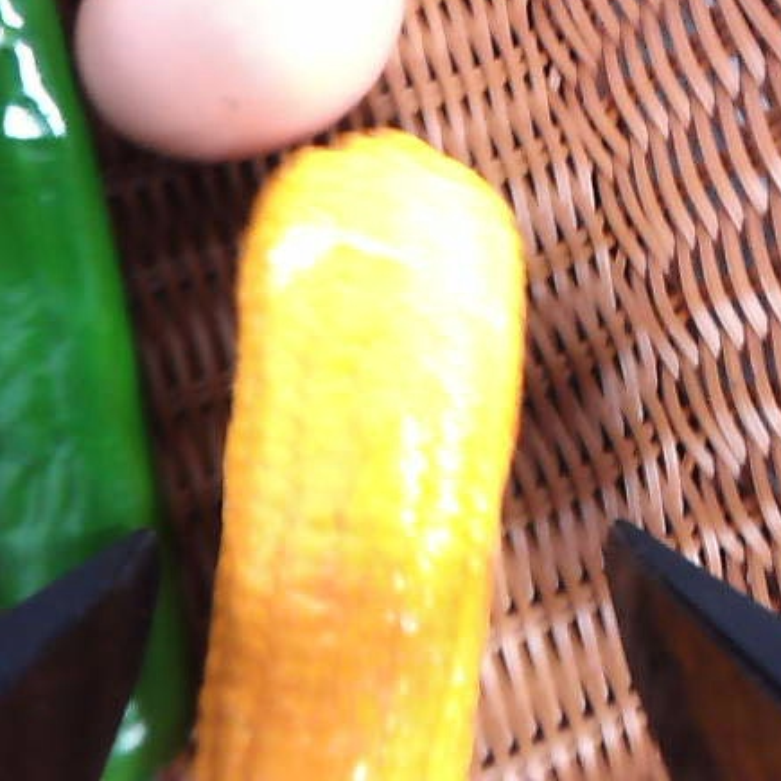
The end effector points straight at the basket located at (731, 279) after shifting 7 cm right and 3 cm up.
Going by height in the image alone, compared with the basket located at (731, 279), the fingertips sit lower.
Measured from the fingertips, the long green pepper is 7 cm away.
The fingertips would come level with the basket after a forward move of 5 cm.
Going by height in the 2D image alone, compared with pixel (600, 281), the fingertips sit lower.
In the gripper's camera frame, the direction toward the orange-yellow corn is up.
